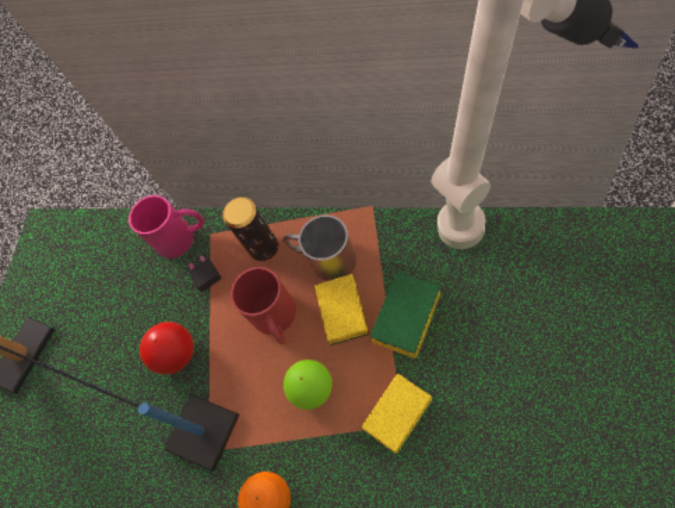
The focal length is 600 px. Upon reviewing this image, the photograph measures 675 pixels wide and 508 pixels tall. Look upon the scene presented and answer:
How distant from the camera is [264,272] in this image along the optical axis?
0.93 meters

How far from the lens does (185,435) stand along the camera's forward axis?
0.92 m

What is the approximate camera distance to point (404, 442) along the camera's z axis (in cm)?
86.2

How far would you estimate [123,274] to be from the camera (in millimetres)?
1074

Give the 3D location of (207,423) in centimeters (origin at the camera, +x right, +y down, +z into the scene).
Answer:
(-19.3, 25.2, 91.9)

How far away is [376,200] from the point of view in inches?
64.49

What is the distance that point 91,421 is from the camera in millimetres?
972

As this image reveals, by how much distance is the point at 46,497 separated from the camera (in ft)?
3.07

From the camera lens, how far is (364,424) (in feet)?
2.83

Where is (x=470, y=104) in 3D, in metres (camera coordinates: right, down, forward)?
(0.157, -0.176, 0.700)

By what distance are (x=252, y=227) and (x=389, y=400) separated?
328mm

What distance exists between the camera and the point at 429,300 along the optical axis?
91.1 centimetres

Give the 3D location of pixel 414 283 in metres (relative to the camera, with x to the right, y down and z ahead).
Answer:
(0.119, 0.045, 0.927)

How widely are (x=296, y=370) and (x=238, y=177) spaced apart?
834 mm

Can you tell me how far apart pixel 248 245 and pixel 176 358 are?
0.20 meters

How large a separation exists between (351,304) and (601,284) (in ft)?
1.25
